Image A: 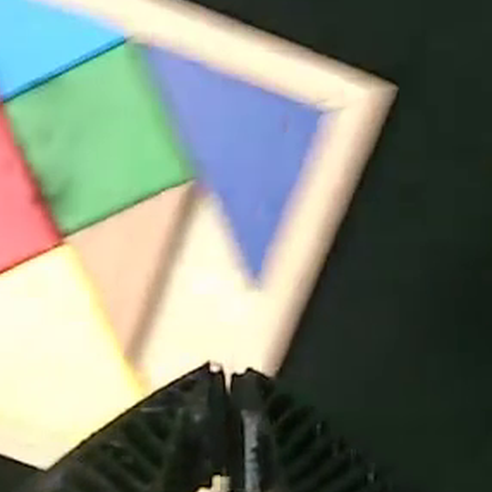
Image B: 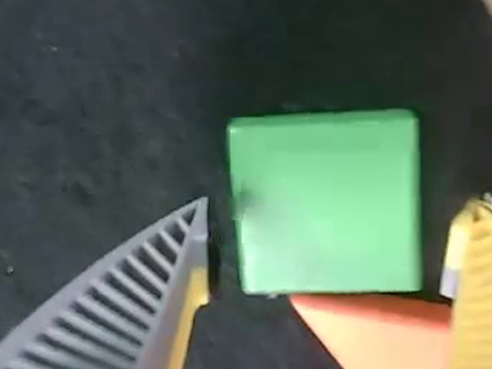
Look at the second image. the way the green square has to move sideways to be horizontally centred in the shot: left.
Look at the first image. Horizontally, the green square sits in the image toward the left.
